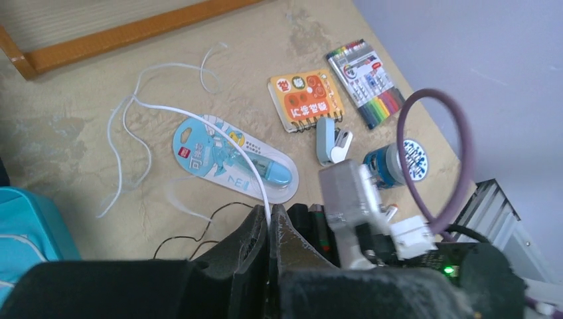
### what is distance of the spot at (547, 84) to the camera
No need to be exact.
17 inches

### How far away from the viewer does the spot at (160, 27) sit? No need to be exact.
13 inches

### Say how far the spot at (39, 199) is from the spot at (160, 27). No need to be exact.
9 inches

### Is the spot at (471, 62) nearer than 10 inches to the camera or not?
No

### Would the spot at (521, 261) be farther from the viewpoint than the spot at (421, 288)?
Yes

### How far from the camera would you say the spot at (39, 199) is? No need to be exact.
9 inches

